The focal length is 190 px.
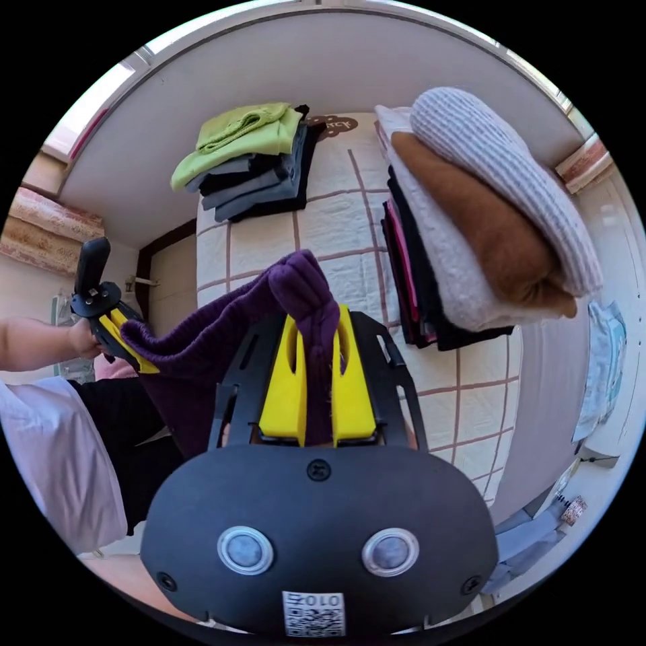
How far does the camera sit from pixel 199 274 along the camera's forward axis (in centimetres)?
46.6

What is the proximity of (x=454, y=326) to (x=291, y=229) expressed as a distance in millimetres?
420

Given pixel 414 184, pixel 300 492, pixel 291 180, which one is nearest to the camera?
pixel 300 492

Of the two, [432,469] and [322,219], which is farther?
[322,219]

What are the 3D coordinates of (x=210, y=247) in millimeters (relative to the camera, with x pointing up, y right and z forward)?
(238, -334, 464)

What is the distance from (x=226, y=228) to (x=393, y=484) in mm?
614

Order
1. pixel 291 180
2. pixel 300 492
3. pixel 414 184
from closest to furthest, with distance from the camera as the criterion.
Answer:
pixel 300 492, pixel 414 184, pixel 291 180

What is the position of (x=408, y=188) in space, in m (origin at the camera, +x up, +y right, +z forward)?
(0.207, 0.124, 0.216)

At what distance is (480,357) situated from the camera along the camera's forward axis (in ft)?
1.294

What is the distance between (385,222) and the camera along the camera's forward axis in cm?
38.3

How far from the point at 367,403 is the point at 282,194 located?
1.590 ft

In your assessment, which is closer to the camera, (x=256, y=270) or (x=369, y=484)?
(x=369, y=484)

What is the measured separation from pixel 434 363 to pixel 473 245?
324mm

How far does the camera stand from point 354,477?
0.142 ft

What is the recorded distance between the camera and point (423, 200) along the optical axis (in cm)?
20.0

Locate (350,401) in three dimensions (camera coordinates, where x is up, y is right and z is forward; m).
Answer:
(-0.028, 0.010, 0.071)

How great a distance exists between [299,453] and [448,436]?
1.859ft

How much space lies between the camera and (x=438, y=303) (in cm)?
22.8

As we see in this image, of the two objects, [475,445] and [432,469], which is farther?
[475,445]

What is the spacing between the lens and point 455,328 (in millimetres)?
218

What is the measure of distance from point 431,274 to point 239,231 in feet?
1.584

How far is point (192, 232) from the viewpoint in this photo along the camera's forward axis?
3.820ft

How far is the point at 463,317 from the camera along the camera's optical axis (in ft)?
0.604
